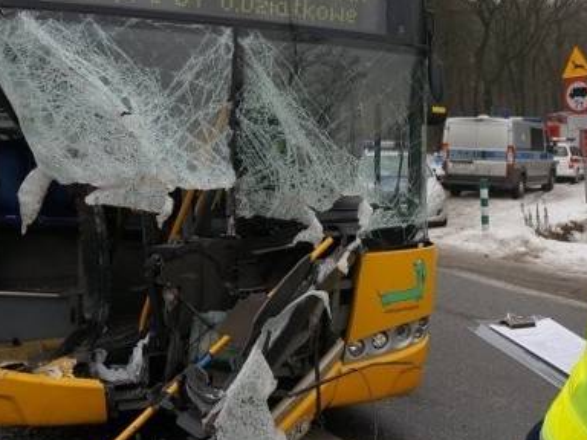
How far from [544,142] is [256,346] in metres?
21.7

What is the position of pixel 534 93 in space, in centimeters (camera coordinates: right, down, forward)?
(1813, -950, 5478)

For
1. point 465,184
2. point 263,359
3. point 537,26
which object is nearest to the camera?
point 263,359

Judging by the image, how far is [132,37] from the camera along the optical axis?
3.86m

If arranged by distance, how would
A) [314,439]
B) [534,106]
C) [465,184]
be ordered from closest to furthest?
[314,439], [465,184], [534,106]

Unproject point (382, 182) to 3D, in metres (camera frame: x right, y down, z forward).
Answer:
(0.52, -0.22, 4.35)

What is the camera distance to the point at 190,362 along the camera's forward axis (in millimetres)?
3855

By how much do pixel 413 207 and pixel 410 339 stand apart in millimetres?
757

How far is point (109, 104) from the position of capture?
3702 mm

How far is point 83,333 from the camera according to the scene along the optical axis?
14.9 ft

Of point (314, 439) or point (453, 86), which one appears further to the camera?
point (453, 86)

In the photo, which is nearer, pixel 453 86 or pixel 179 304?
pixel 179 304

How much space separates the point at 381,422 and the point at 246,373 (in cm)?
202

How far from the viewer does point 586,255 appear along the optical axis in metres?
11.6

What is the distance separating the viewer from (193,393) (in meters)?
3.47

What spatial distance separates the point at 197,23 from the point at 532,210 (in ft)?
50.1

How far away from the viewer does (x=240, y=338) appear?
3.70m

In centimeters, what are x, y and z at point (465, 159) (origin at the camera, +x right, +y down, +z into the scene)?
(468, -165, 2005)

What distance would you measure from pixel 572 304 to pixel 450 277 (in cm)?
231

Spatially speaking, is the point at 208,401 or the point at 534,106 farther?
the point at 534,106

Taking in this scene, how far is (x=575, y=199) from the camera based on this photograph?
67.4ft

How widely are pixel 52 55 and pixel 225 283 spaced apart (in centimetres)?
142

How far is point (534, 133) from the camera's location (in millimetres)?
22283
